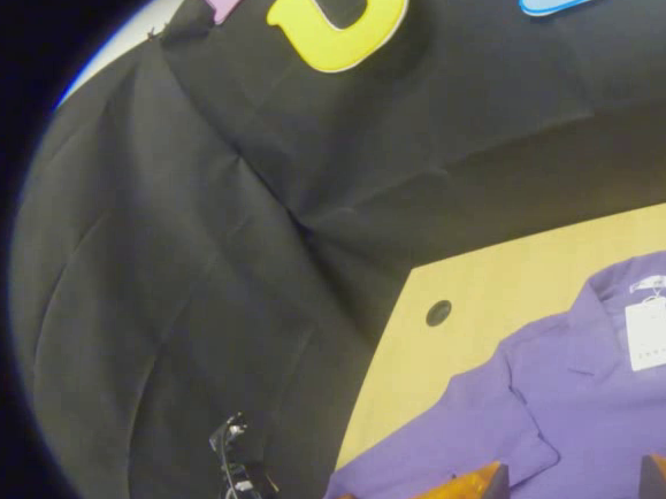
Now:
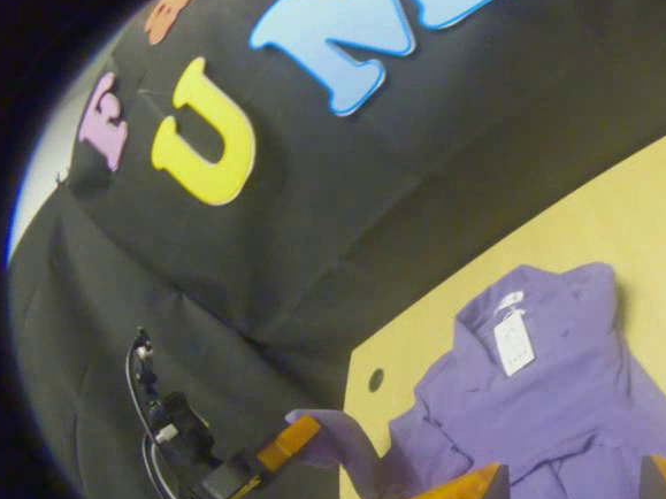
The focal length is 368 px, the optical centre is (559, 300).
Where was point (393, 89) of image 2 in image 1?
[609, 7]
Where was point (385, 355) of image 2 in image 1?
[459, 288]
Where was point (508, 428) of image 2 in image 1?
[623, 435]
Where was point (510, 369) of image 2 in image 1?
[637, 363]
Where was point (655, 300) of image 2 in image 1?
out of view
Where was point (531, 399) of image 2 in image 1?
[664, 410]
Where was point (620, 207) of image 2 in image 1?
out of view
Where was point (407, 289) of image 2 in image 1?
[511, 224]
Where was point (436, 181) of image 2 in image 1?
[611, 120]
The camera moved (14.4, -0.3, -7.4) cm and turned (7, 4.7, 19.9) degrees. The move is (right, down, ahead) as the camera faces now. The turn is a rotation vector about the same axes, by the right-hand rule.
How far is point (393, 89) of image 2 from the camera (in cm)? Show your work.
In image 1: (609, 7)
Lens distortion: too large to triangulate
Depth ≈ 40.4 cm
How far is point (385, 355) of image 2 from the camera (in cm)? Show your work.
In image 1: (459, 288)
Lens distortion: too large to triangulate
Depth ≈ 70.9 cm
